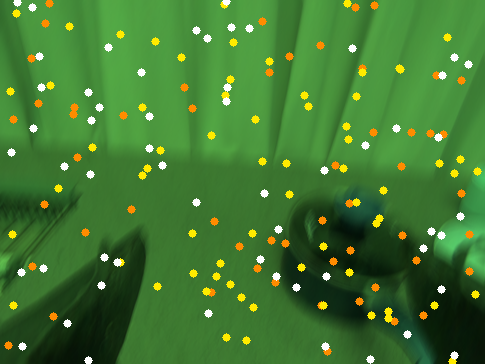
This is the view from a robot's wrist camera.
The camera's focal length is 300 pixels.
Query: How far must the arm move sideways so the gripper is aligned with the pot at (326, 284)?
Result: 88 millimeters to the right
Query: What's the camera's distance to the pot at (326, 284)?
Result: roughly 351 millimeters
